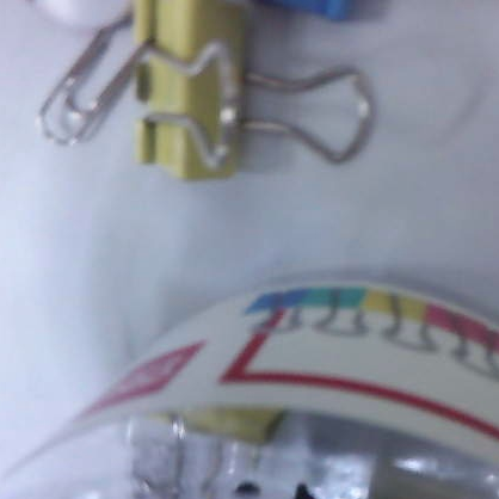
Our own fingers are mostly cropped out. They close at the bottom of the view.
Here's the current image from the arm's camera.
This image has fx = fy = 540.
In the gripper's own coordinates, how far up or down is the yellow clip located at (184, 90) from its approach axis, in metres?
up: 0.066 m
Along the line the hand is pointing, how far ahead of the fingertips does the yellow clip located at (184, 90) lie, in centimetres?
1.2 cm
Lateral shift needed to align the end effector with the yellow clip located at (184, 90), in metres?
left: 0.010 m
